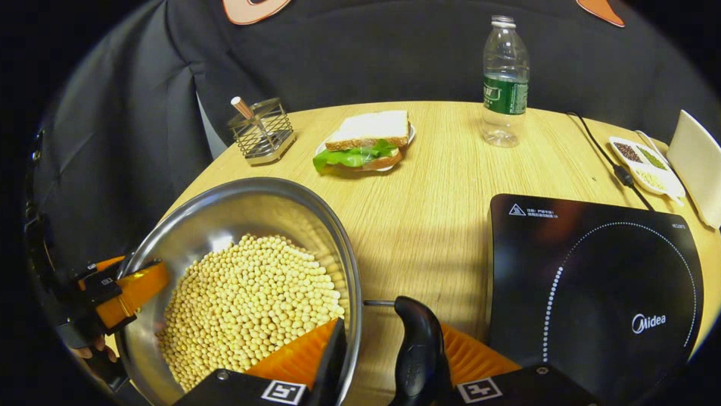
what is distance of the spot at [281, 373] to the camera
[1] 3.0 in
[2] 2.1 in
1

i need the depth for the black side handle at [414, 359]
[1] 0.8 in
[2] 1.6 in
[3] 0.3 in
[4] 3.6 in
4

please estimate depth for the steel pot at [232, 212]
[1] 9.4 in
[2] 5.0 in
1

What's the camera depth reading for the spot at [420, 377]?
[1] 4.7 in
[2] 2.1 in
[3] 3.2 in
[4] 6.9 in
3

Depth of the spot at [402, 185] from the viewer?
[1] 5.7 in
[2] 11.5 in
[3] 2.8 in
2

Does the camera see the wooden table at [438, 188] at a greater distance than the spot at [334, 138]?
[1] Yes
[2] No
2

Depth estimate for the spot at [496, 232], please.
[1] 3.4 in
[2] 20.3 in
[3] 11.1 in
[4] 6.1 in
4

